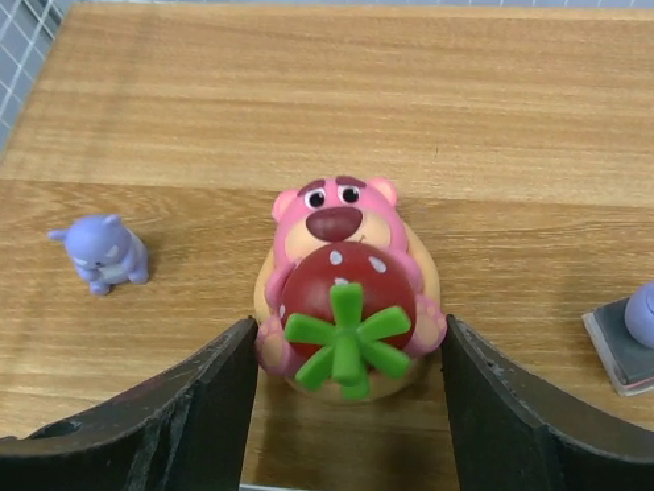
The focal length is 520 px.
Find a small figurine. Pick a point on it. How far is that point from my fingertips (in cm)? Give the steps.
Where the fingertips would meet: pixel (350, 329), depth: about 14.9 cm
Small figurine: pixel (107, 254), depth: about 15.3 cm
Forward = object depth - fingertip depth = 15.3 - 14.9 = 0.4 cm
Right of the fingertips: about -7.3 cm
Down from the fingertips: about -2.2 cm
Distance = sqrt(forward^2 + right^2 + down^2) = sqrt(0.4^2 + (-7.3)^2 + (-2.2)^2) = 7.6 cm
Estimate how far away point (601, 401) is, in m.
0.146
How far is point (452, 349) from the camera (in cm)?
13.1
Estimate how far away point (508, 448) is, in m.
0.085
